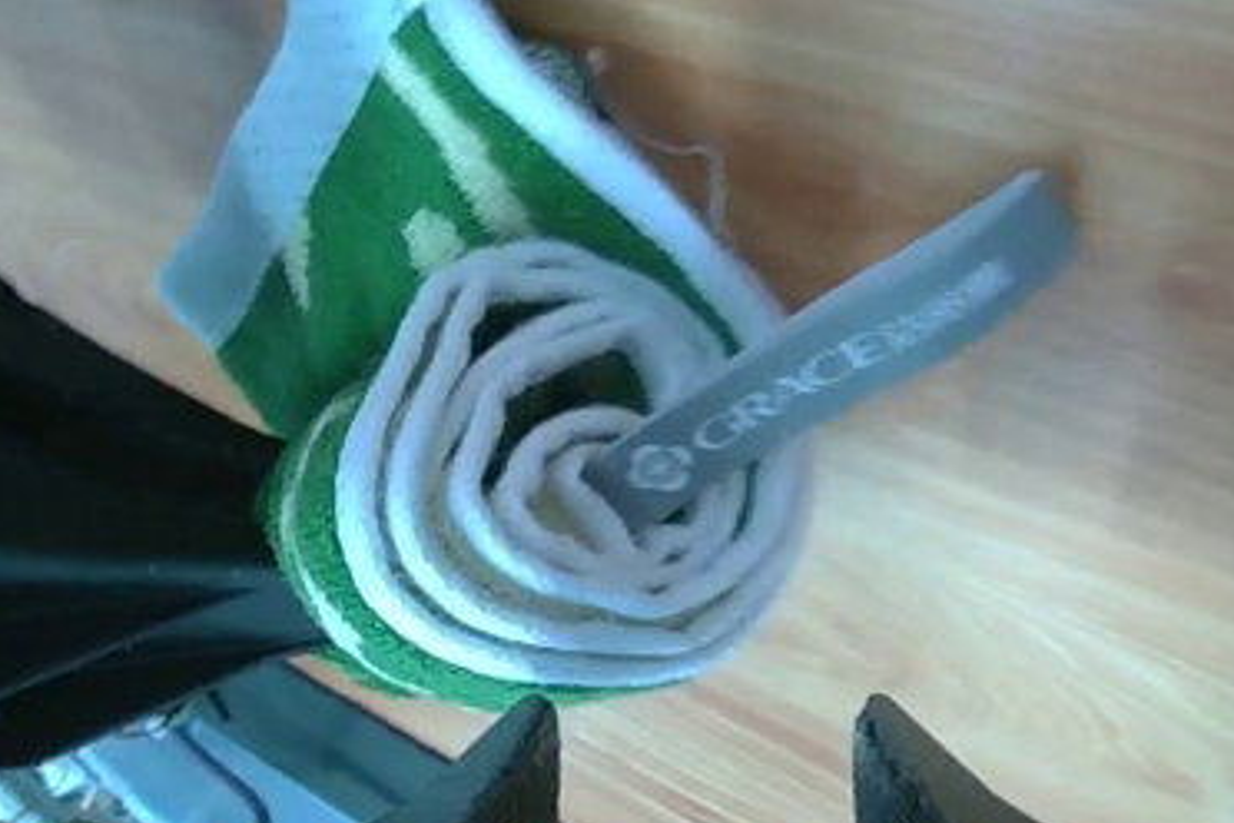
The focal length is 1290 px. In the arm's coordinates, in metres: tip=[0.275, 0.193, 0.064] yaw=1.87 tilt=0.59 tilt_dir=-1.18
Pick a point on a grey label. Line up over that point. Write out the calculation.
Grey label: at (950, 287)
Spot straight below the gripper: (913, 455)
Gap right in the picture: about 0.008 m
Gap up in the picture: about 0.046 m
Picture right, in the arm's axes = (cos(yaw), sin(yaw)) = (cos(1.87), sin(1.87)) = (-0.295, 0.956)
Picture up, in the arm's axes = (-sin(yaw), cos(yaw)) = (-0.956, -0.295)
Move = gap right * picture right + gap up * picture up = 0.008 * (-0.295, 0.956) + 0.046 * (-0.956, -0.295) = (-0.046, -0.006) m
New position = tip + move = (0.275, 0.193) + (-0.046, -0.006) = (0.229, 0.187) m
Distance to move = sqrt((-0.046)^2 + (-0.006)^2) = 0.046 m
Lined up before moving (within 0.02 m)? 0.046 >= 0.02, so no
